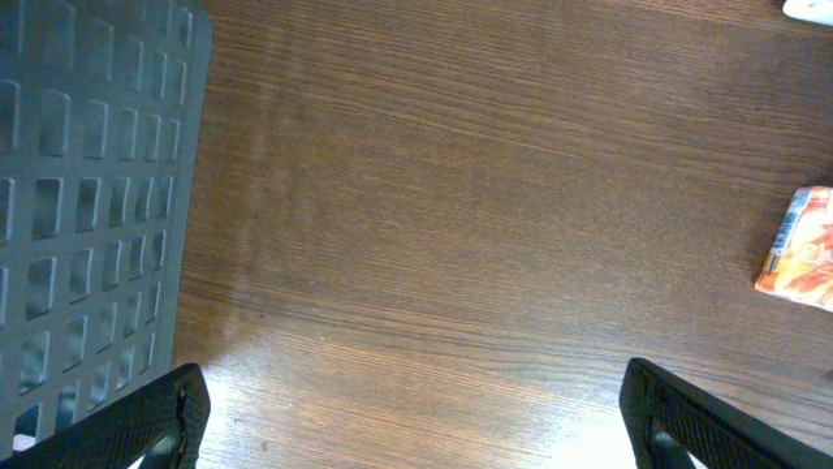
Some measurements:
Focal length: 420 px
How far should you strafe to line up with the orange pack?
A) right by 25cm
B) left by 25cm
A)
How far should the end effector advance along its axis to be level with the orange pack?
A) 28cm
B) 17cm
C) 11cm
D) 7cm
B)
